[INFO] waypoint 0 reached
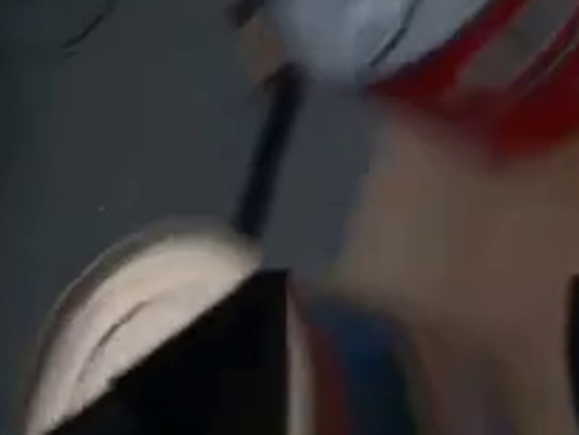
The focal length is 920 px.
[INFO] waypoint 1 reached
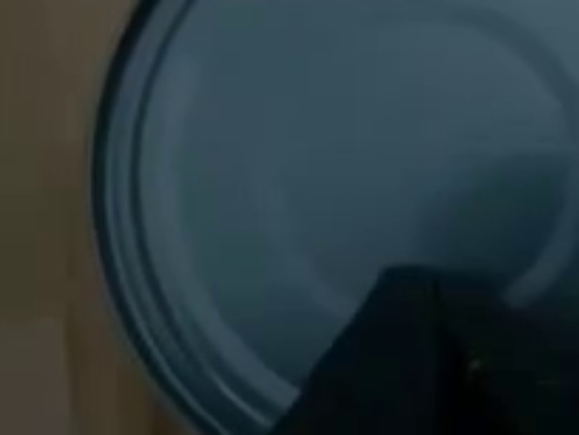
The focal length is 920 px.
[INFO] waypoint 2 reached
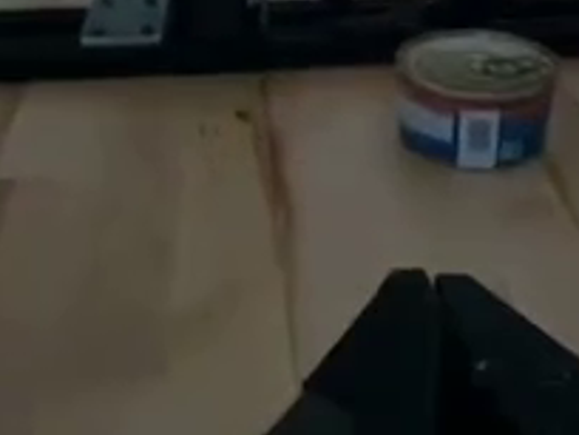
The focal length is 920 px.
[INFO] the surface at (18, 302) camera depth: 15.3 in
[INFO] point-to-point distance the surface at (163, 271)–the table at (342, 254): 3.1 in
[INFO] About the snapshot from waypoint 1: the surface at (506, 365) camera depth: 3.1 in
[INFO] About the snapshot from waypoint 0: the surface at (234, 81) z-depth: 71.0 in
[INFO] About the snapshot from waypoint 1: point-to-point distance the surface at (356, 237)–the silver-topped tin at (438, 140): 0.6 in
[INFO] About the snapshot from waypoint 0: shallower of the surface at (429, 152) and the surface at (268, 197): the surface at (429, 152)
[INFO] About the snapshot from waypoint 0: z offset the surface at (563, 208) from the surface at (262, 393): 5.9 in
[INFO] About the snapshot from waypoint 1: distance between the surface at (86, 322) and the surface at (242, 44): 2.4 in
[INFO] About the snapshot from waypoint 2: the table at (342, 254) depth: 16.2 in
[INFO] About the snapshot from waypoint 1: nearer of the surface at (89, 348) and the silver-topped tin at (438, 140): the silver-topped tin at (438, 140)
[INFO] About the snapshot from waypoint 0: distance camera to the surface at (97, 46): 84.7 in
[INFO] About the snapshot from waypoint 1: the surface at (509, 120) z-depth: 4.6 in
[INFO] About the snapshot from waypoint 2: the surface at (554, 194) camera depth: 17.7 in
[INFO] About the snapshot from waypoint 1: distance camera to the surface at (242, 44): 4.8 in
